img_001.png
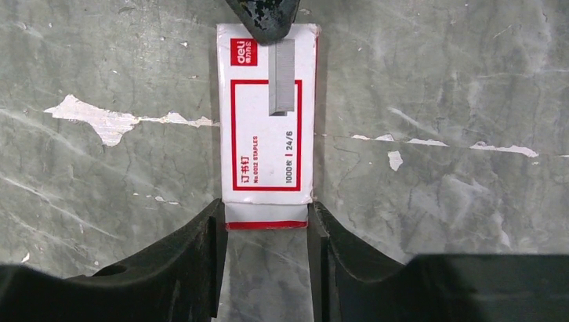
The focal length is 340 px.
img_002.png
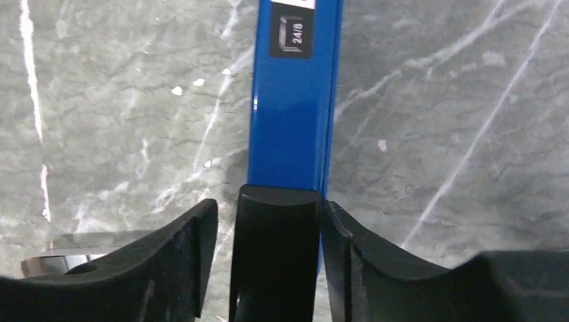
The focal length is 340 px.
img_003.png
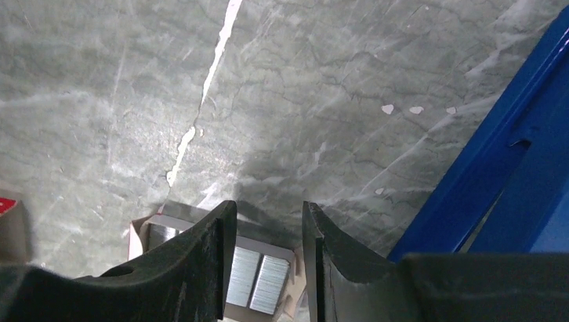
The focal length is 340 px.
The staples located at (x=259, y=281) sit 16.2 centimetres from the camera.
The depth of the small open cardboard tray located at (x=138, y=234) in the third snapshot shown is 15.3 centimetres.
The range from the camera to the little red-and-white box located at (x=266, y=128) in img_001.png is 13.1 centimetres.
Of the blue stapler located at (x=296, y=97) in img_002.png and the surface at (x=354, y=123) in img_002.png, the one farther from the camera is the surface at (x=354, y=123) in img_002.png.
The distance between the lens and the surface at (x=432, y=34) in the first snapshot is 14.0 centimetres.
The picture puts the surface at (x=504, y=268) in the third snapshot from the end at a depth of 3.3 centimetres.
